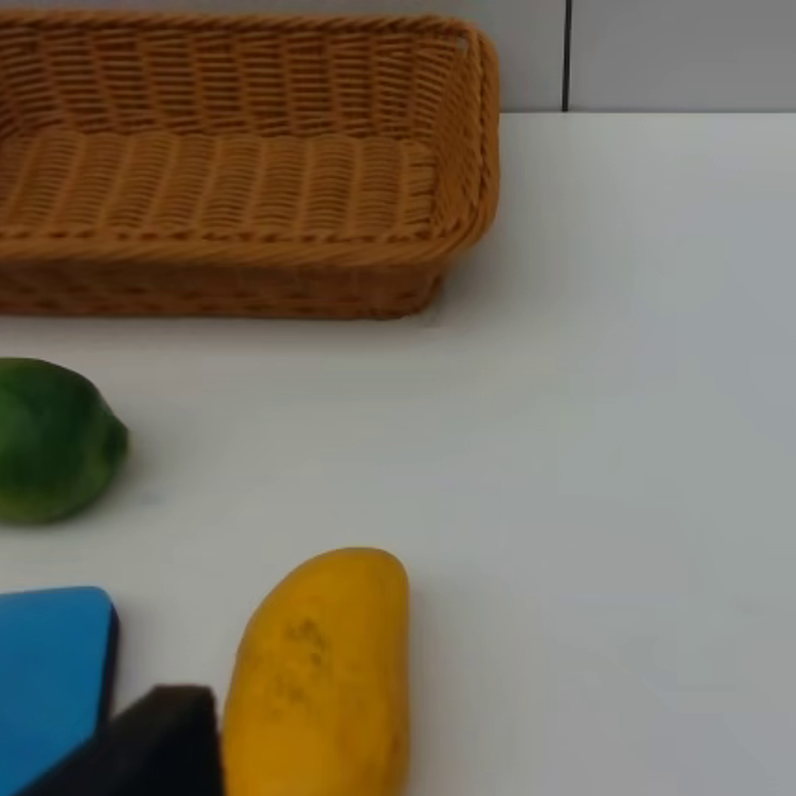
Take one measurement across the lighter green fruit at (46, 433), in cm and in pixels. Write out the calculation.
Physical size ≈ 6.4 cm
Opposite edges: (46, 362), (46, 524)
Size in pixels = 524 − 362 = 162 px
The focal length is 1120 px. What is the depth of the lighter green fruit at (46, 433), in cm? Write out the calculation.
Depth = focal length × physical size / size in pixels = 1120 × 6.4 / 162 = 44.2 cm
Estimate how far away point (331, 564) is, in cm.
40.0
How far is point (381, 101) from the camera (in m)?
0.610
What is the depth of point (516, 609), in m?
0.436
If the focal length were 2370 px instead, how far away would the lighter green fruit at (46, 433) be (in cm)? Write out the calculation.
Depth = focal length × physical size / size in pixels = 2370 × 6.4 / 162 = 93.6 cm
